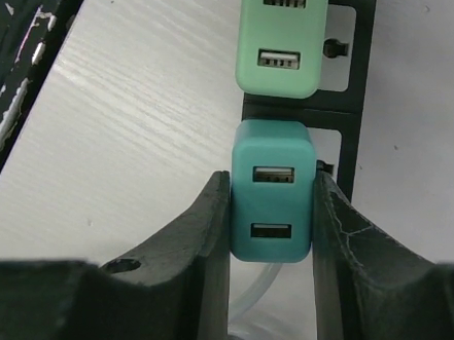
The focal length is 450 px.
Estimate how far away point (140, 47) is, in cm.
22.1
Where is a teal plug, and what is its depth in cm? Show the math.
Location: (272, 153)
Edge pixels: (268, 261), (276, 120)
Apparent size = sqrt((276 - 268)**2 + (261 - 120)**2) = 141 px
Physical size ~ 4.4 cm
Distance from the camera = focal length * physical size / apparent size = 450 * 4.4 / 141 = 14.0 cm
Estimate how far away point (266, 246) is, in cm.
13.3
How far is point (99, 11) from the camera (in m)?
0.219
